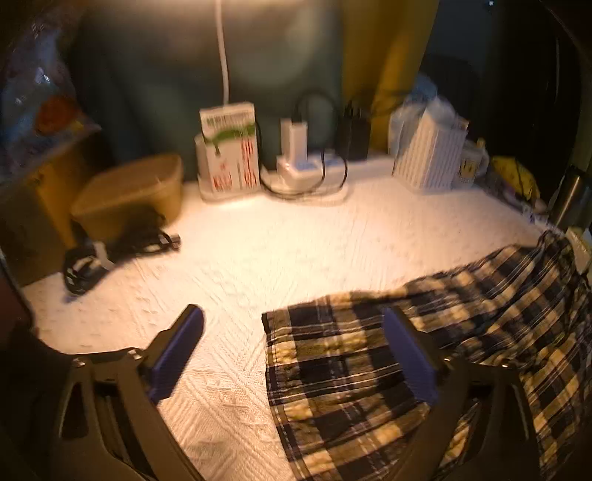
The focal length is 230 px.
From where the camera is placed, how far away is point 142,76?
0.180 m

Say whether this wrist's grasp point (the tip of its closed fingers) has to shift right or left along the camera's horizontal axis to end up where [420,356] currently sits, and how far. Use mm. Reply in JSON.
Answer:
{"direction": "right", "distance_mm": 47}

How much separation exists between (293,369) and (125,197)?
0.242m

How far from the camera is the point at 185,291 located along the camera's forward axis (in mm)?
186

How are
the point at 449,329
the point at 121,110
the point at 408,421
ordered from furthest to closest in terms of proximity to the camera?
the point at 121,110 > the point at 449,329 > the point at 408,421

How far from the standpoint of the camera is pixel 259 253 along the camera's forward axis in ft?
0.730

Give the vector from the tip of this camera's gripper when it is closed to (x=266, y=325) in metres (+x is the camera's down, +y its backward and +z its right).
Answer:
(0.024, -0.026, -0.020)

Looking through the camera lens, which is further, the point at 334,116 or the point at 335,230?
the point at 334,116

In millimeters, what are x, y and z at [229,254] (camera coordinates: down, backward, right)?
(10, -220, -64)

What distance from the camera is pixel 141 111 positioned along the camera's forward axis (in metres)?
0.221

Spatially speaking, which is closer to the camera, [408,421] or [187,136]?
[408,421]

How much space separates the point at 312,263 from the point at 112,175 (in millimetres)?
306

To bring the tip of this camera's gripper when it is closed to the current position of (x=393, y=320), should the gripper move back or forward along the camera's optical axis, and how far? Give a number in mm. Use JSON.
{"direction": "back", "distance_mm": 36}

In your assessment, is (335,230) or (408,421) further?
(335,230)

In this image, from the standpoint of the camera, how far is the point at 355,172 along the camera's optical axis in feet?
1.048

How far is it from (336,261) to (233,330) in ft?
0.379

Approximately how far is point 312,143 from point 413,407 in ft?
1.129

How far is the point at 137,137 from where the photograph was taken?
0.828 ft

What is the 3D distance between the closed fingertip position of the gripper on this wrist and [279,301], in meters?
0.057

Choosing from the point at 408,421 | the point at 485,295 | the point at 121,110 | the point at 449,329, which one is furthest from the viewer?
the point at 121,110

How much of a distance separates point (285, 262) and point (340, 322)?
0.083 m

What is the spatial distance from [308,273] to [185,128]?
258 mm

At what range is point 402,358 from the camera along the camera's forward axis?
0.081 m

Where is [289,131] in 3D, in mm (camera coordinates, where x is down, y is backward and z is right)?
(-157, -289, -6)

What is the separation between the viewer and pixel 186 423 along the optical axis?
105 millimetres

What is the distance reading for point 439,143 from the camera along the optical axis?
25.4cm

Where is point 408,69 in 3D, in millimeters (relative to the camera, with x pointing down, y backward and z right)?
(-267, -237, 176)
